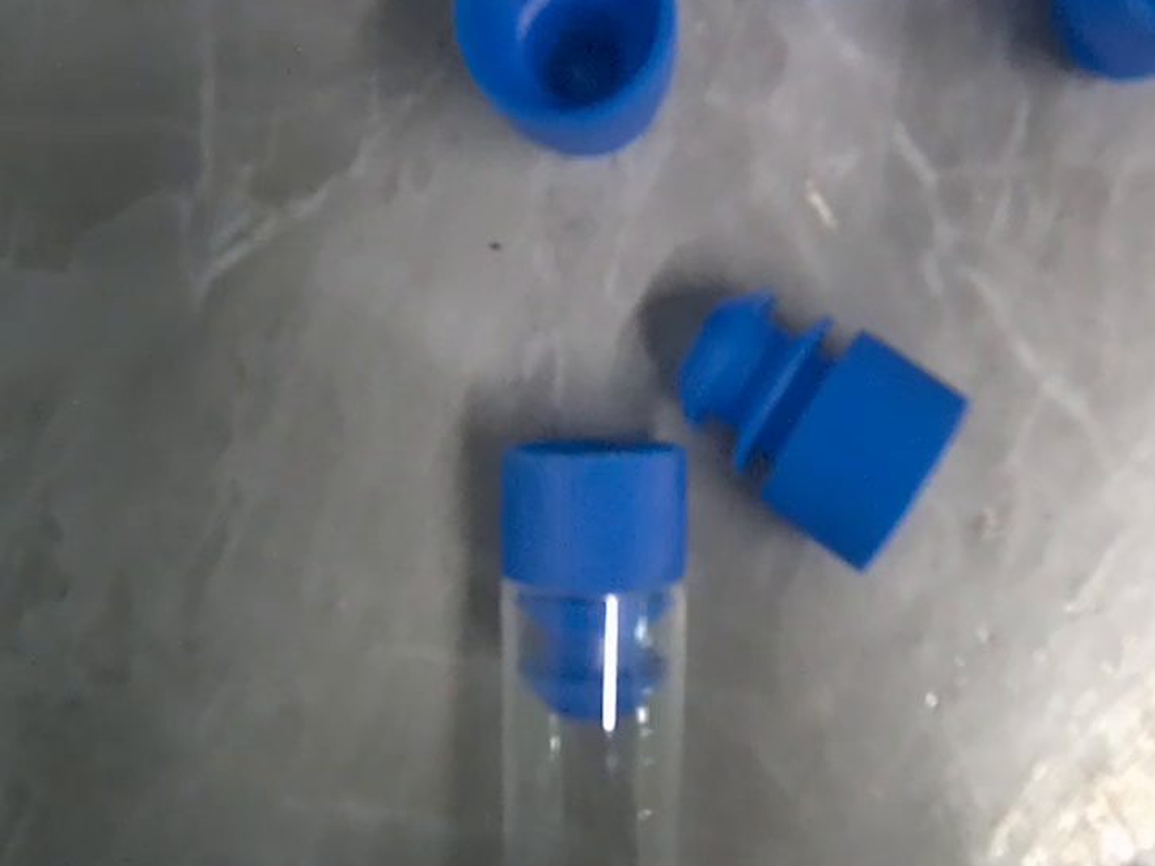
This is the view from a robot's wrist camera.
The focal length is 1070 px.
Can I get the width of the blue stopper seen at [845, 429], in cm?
1.3
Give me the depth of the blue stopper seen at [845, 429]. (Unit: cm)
7.9
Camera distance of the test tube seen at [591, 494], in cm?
8.5
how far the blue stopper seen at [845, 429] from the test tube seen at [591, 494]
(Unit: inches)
0.8
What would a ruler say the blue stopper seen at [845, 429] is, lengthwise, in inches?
0.8
